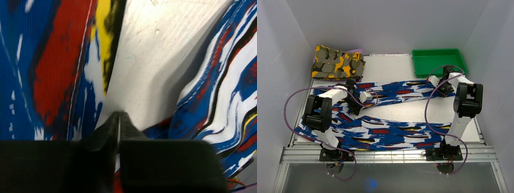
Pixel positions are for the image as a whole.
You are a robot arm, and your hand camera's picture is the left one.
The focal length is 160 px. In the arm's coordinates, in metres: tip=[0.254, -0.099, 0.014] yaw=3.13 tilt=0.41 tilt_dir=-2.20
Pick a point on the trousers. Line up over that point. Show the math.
Trousers: pixel (60, 68)
Where the gripper would land: (119, 115)
Error right in the picture ≈ -0.042 m
Error up in the picture ≈ 0.053 m
Picture right, in the arm's axes = (cos(yaw), sin(yaw)) = (cos(3.13), sin(3.13)) = (-1.000, 0.012)
Picture up, in the arm's axes = (-sin(yaw), cos(yaw)) = (-0.012, -1.000)
Move = error right * picture right + error up * picture up = -0.042 * (-1.000, 0.012) + 0.053 * (-0.012, -1.000) = (0.041, -0.054) m
Goal = tip + move = (0.254, -0.099) + (0.041, -0.054) = (0.295, -0.153) m
Distance to move = sqrt(0.041^2 + (-0.054)^2) = 0.068 m
Lined up to begin with (within 0.02 m)? 0.068 >= 0.02, so no
